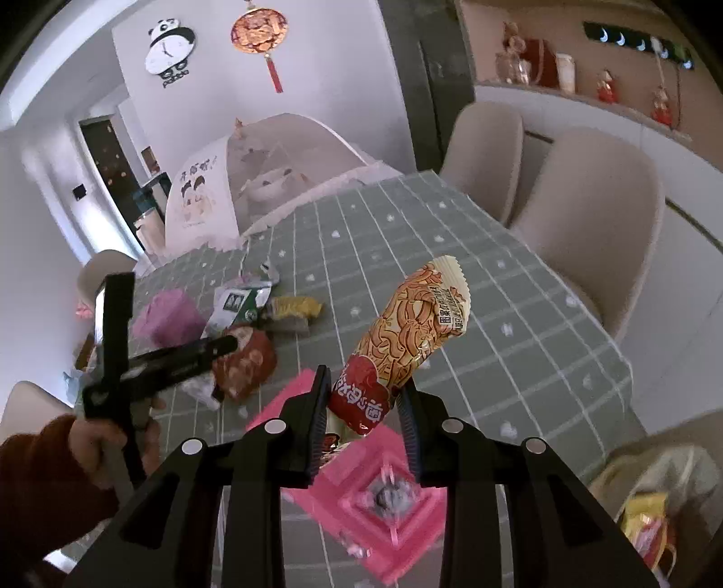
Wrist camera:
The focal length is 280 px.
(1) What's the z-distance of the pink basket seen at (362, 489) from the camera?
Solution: Approximately 6.3 in
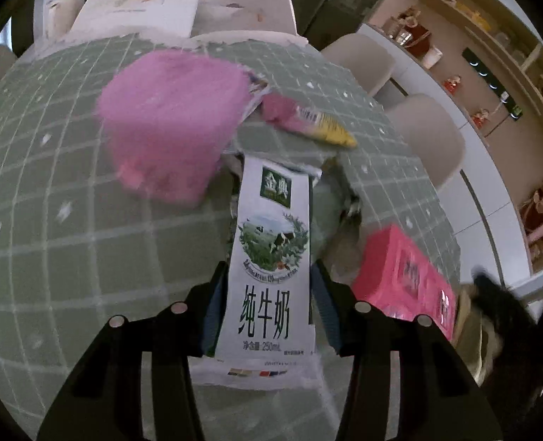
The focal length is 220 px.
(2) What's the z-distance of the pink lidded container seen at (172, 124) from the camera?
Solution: Approximately 3.2 in
